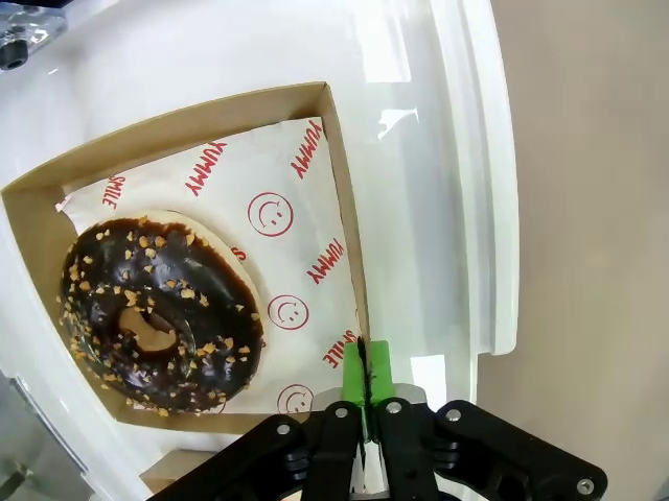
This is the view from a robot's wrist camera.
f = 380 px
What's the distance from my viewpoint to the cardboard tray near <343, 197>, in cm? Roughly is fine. It's roughly 13 centimeters from the lens.
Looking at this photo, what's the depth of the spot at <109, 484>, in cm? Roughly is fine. I'd say 23 centimeters.
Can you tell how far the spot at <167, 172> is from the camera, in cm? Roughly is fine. About 14 centimeters from the camera.
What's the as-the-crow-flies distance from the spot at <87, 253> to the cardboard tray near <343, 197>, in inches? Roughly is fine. roughly 4 inches
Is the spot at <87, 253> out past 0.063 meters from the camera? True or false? True
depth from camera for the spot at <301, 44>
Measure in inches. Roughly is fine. Approximately 5 inches.
